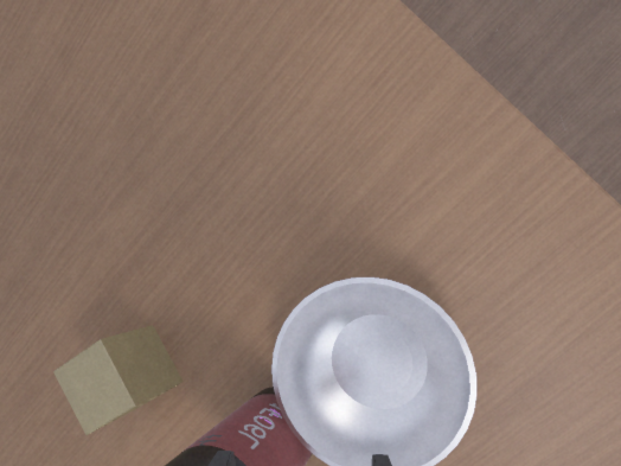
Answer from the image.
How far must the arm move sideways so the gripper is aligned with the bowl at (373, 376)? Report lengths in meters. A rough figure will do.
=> Right: 0.03 meters.
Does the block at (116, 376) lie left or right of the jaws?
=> Left.
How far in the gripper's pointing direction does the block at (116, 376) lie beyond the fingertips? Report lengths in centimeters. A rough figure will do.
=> 12 centimeters.
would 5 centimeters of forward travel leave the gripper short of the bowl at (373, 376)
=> Yes.
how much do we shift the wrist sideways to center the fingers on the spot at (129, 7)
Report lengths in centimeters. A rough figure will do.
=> Left: 14 centimeters.
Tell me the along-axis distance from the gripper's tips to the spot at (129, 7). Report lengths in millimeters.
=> 261 millimeters.
